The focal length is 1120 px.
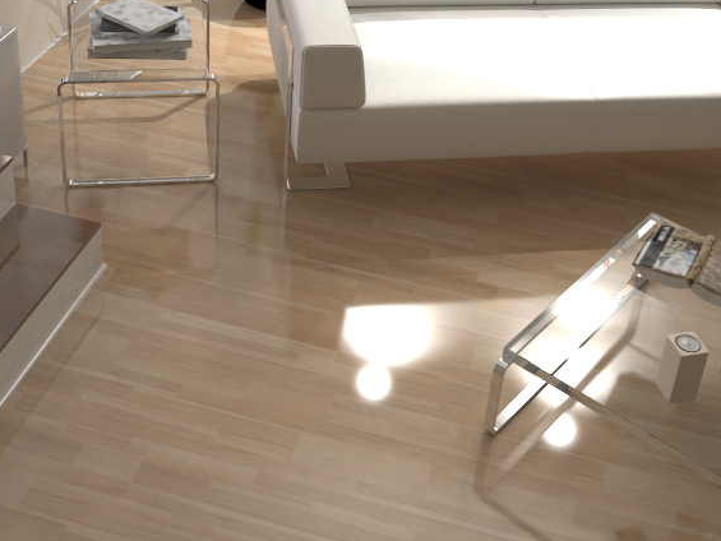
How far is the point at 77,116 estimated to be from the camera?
3.69m

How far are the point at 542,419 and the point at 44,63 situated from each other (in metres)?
2.23

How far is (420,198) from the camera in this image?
3465mm

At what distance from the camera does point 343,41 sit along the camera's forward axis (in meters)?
3.01

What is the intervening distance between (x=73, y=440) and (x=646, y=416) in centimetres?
127

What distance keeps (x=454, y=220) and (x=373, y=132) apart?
40 centimetres

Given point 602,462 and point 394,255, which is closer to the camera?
point 602,462

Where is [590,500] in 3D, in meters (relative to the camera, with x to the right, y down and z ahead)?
(0.51, 0.50, 2.62)

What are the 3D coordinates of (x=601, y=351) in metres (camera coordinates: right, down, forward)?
(0.55, 0.18, 2.62)

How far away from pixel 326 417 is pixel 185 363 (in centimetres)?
38

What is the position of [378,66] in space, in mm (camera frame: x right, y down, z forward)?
(54, -603, 3291)

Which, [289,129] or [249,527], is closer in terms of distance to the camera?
[249,527]

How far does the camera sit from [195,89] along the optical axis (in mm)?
3855

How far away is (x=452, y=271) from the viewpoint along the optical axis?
3205mm

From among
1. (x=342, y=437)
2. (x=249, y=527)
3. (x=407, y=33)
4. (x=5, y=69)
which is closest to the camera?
(x=249, y=527)

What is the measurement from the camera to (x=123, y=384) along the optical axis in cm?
278

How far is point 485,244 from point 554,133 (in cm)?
39

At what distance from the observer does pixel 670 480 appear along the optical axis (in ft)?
8.80

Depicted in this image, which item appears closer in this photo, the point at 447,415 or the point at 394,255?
the point at 447,415

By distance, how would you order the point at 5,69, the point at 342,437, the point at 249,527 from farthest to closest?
the point at 5,69 → the point at 342,437 → the point at 249,527

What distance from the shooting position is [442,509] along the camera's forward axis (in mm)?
2571

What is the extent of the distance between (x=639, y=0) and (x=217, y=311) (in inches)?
72.8

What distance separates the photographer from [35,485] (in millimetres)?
2538
